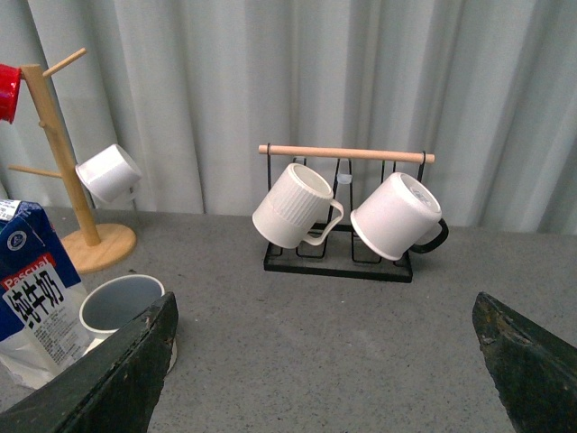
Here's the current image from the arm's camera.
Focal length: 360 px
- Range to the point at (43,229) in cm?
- 32.0 centimetres
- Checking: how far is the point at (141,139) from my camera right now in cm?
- 62.2 centimetres
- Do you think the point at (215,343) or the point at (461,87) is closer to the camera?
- the point at (215,343)
